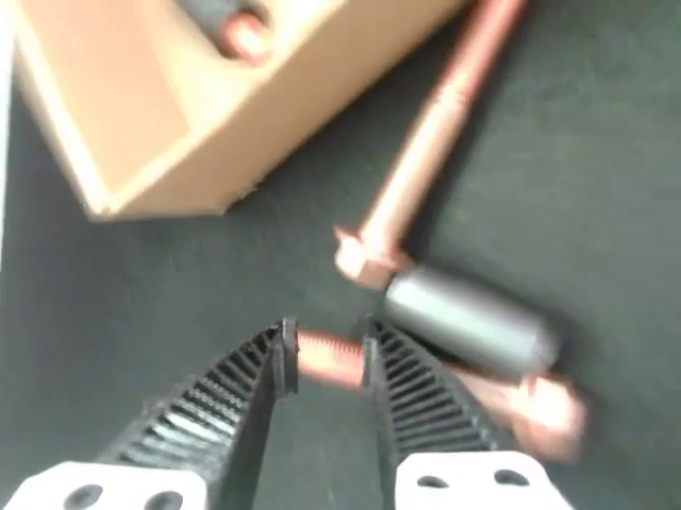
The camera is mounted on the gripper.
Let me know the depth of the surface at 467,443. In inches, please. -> 3.3
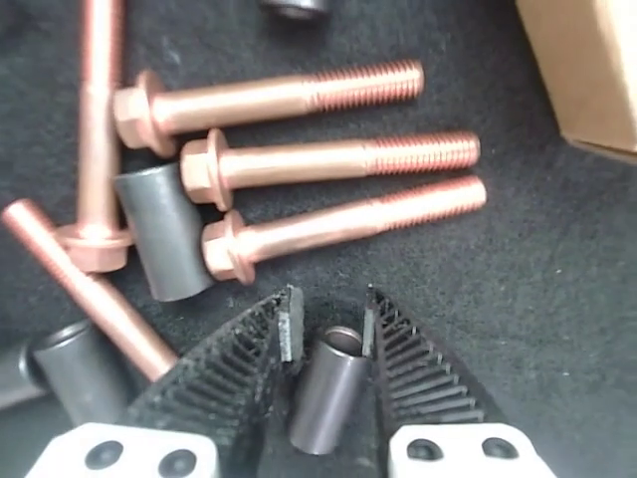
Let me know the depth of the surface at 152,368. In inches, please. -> 5.5
